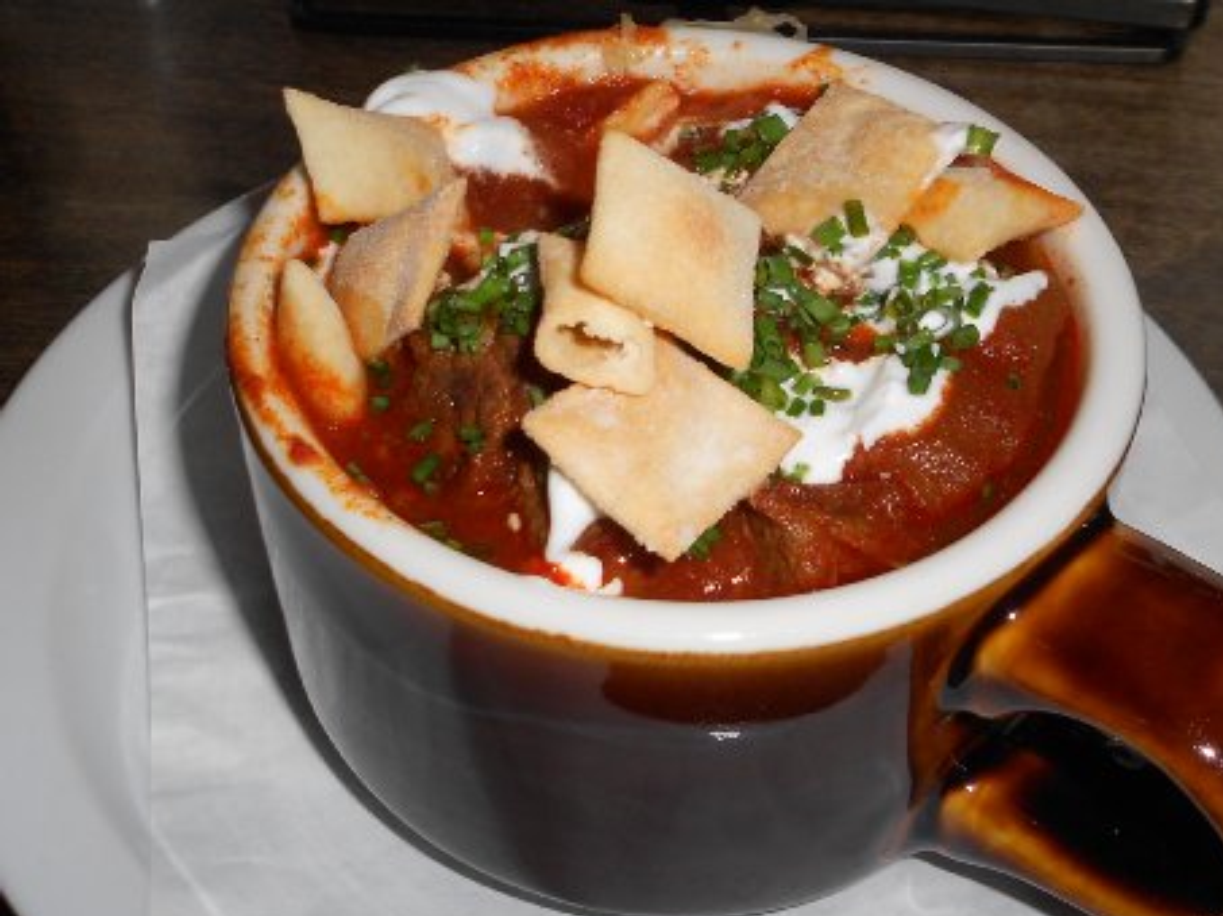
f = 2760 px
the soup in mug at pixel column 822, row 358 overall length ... 10.5 cm
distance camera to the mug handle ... 32.8 cm
